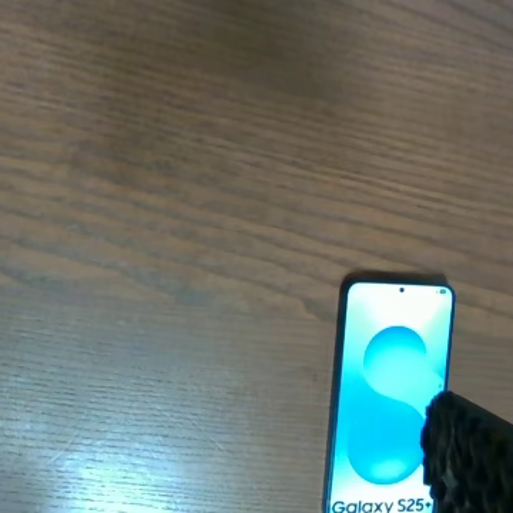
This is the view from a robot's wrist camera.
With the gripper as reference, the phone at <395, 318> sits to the right.
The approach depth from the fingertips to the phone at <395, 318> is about seventeen centimetres.
